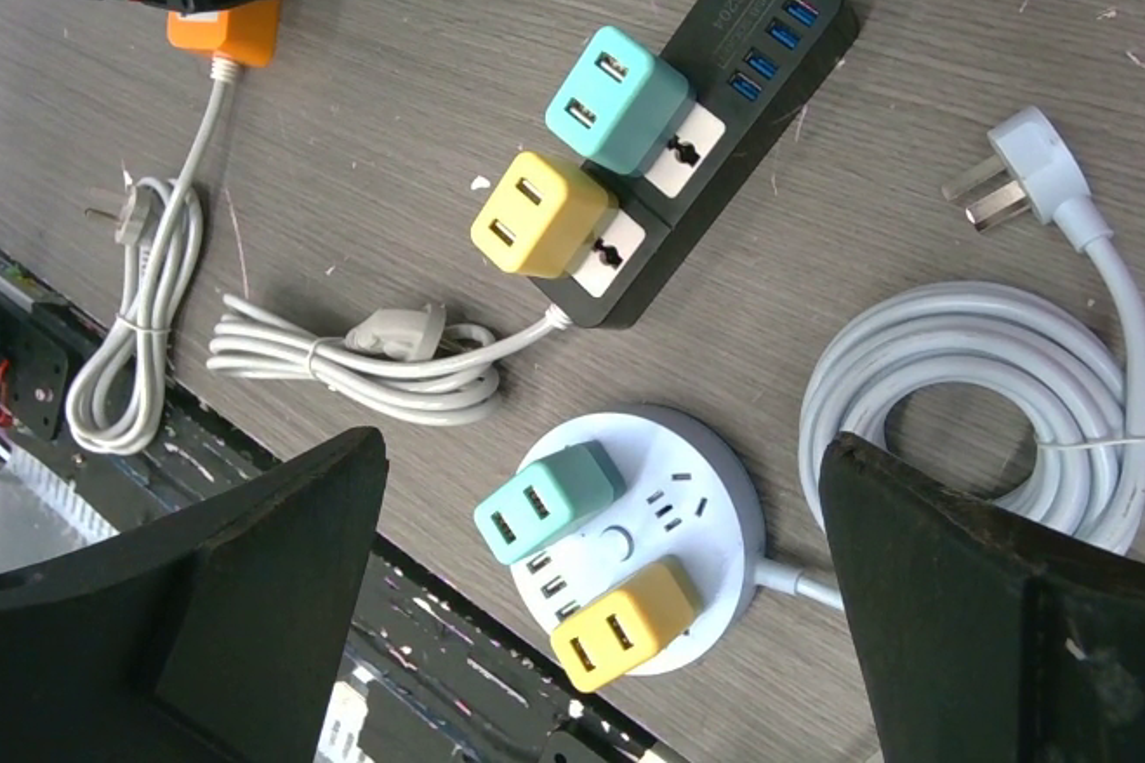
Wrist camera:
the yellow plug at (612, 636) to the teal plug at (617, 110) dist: 176 mm
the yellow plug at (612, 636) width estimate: 25 mm
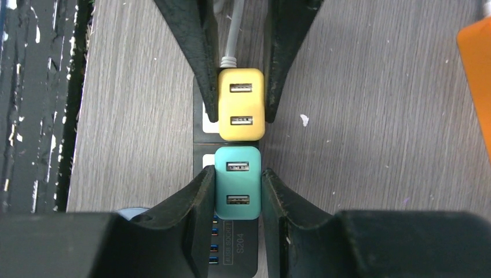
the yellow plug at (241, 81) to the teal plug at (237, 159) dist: 42 mm
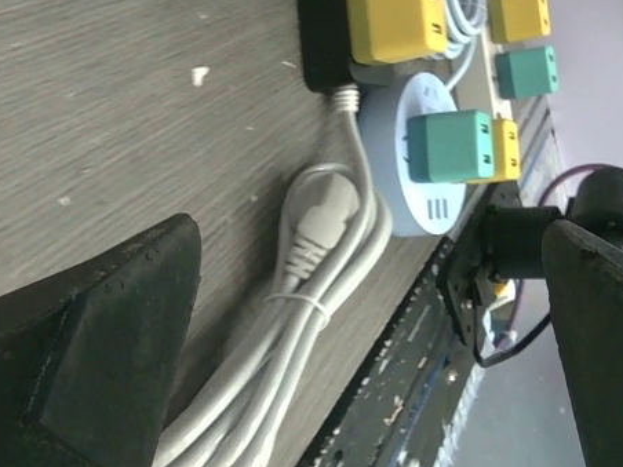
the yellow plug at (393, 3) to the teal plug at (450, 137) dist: 89 mm
